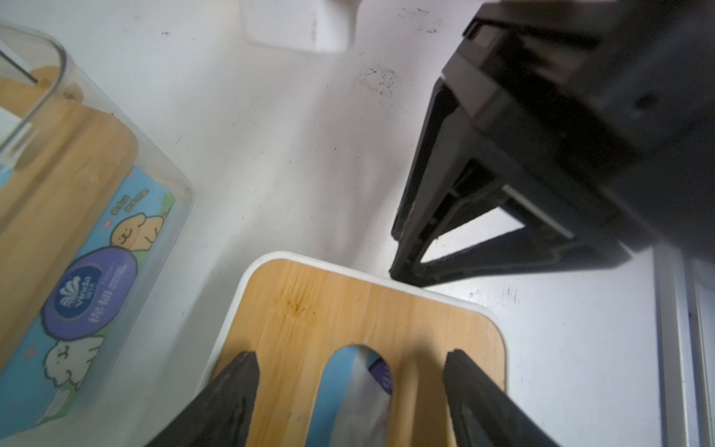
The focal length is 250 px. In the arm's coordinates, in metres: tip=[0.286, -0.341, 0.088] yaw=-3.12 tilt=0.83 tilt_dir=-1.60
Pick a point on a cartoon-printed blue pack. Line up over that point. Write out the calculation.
Cartoon-printed blue pack: at (68, 357)
Where the gripper would land: (351, 358)
Offset right in the image ≈ -0.153 m
Offset up in the image ≈ -0.003 m
Image right, in the arm's axes = (cos(yaw), sin(yaw)) = (cos(-3.12), sin(-3.12)) = (-1.000, -0.022)
Image up, in the arm's axes = (-sin(yaw), cos(yaw)) = (0.022, -1.000)
Move = offset right × image right + offset up × image up = -0.153 × (-1.000, -0.022) + (-0.003) × (0.022, -1.000) = (0.153, 0.006) m
Target = tip + move = (0.286, -0.341) + (0.153, 0.006) = (0.439, -0.335) m
Length of the move = √(0.153² + 0.006²) = 0.153 m
Lined up before moving (within 0.02 m)? 0.153 ≥ 0.02, so no
